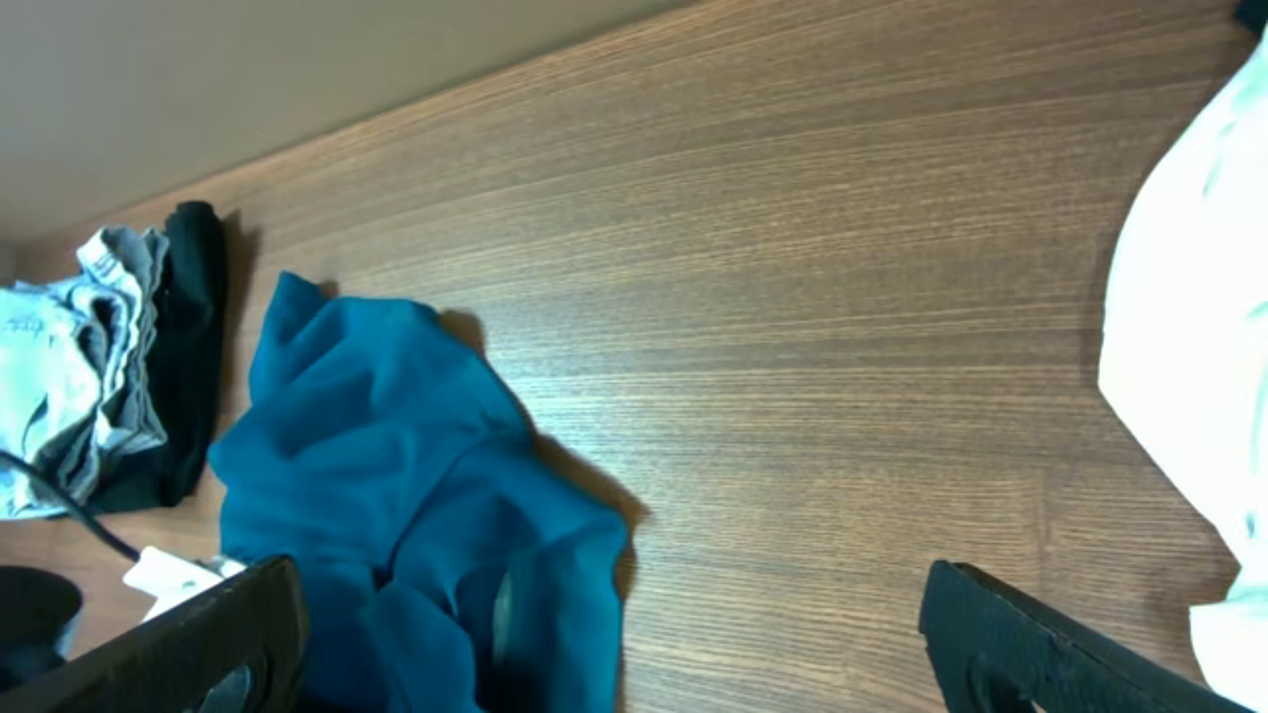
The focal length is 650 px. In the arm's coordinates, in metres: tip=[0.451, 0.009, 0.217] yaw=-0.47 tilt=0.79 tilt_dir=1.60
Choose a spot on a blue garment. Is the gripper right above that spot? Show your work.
Blue garment: at (397, 494)
Spot straight below the gripper: (845, 540)
Error right in the image ≈ -0.264 m
Error up in the image ≈ 0.023 m
Image right, in the arm's axes = (cos(yaw), sin(yaw)) = (cos(-0.47), sin(-0.47)) = (0.892, -0.453)
Image up, in the arm's axes = (-sin(yaw), cos(yaw)) = (0.453, 0.892)
Move = error right × image right + error up × image up = -0.264 × (0.892, -0.453) + 0.023 × (0.453, 0.892) = (-0.225, 0.140) m
New position = tip + move = (0.451, 0.009) + (-0.225, 0.140) = (0.226, 0.149) m
Length of the move = √((-0.225)² + 0.140²) = 0.265 m
Lined up (within 0.02 m)? 0.265 ≥ 0.02, so no
